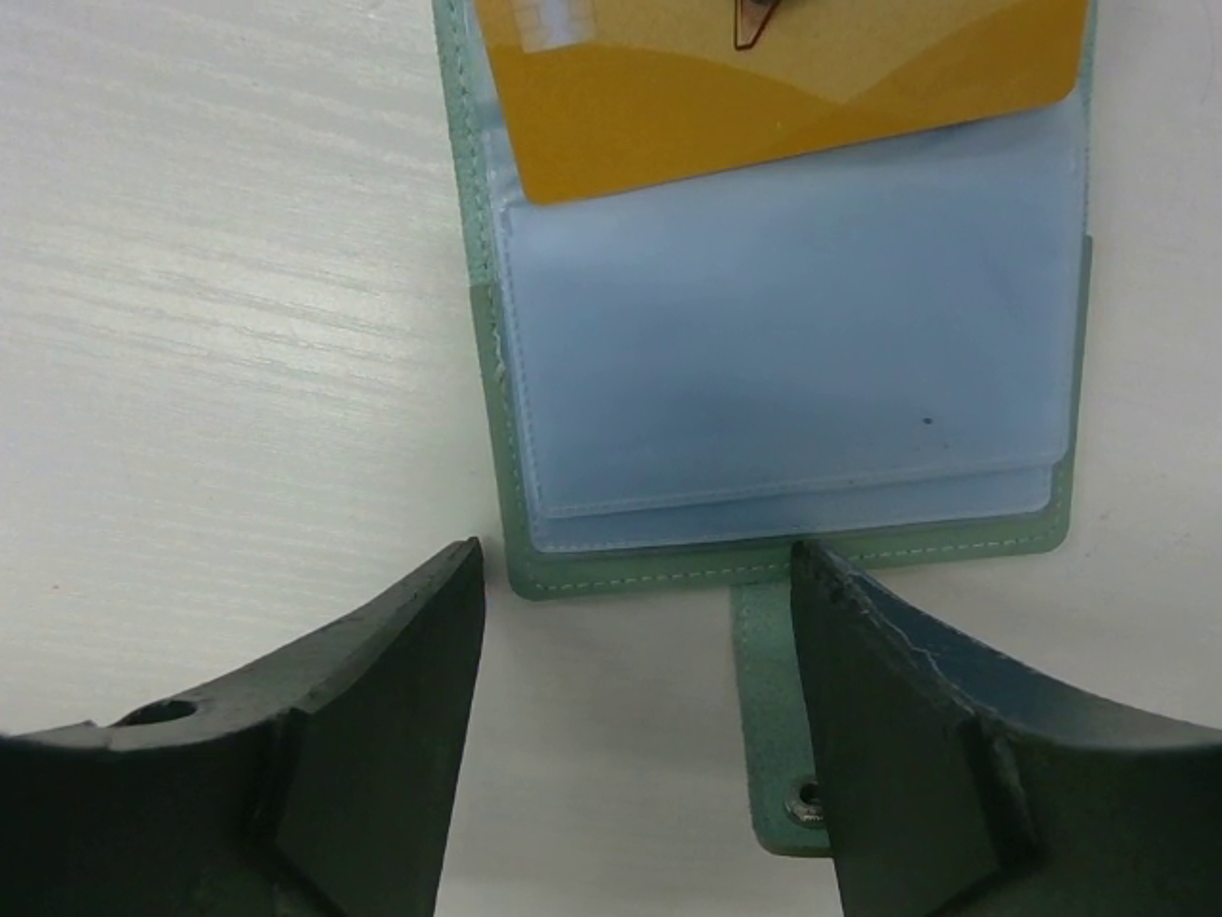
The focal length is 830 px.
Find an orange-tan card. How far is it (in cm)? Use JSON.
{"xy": [755, 96], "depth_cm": 11.9}
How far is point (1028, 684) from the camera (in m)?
0.08
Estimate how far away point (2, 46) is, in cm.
12.5
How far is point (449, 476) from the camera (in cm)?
14.8
